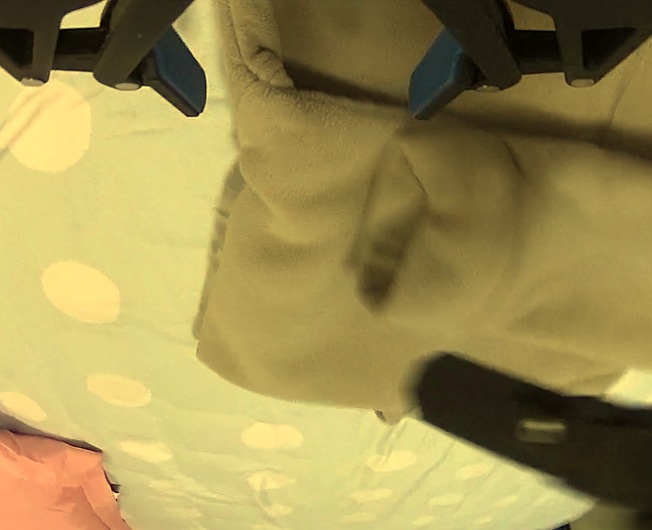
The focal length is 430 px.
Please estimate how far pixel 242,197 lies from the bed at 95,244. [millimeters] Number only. 133
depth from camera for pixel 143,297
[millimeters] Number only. 319
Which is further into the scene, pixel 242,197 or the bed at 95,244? bed at 95,244
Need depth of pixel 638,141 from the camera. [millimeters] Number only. 243
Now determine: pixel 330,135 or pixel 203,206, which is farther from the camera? pixel 203,206
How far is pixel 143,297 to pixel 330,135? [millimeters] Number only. 209
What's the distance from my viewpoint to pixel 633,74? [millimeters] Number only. 212
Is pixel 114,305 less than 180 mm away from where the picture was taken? Nope.
